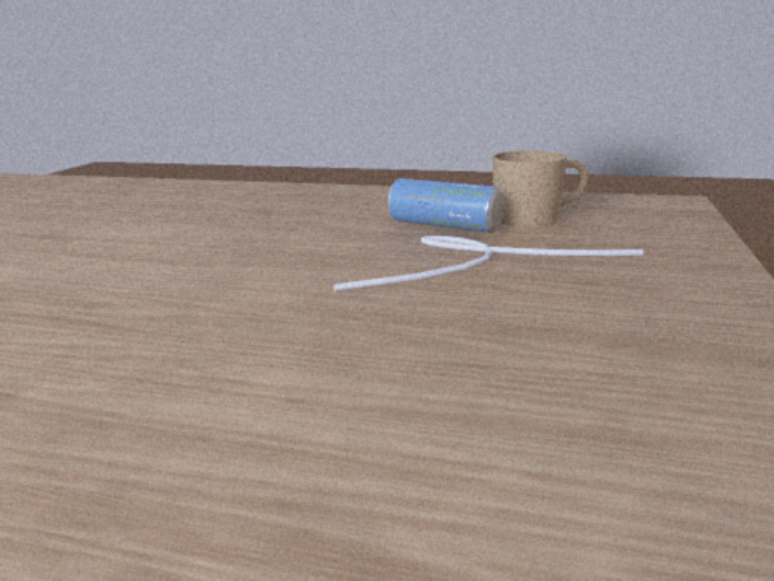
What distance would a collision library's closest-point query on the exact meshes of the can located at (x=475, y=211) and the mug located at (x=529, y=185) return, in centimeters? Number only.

0.7

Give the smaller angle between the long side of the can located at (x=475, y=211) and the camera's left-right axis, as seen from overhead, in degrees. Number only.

29

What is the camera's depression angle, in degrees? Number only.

21

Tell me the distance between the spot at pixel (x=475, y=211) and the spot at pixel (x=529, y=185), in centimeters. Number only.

7.6

